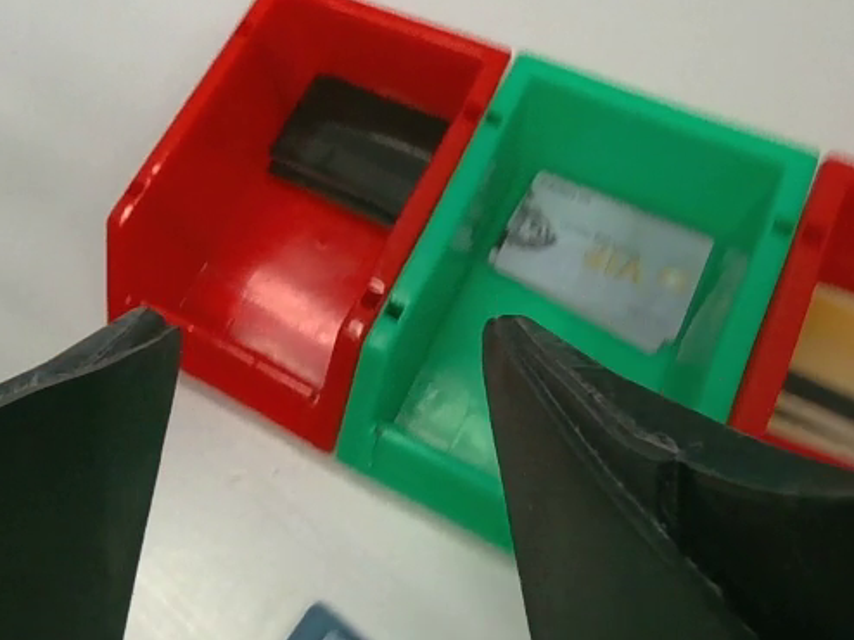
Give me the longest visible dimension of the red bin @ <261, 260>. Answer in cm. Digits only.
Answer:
17.9
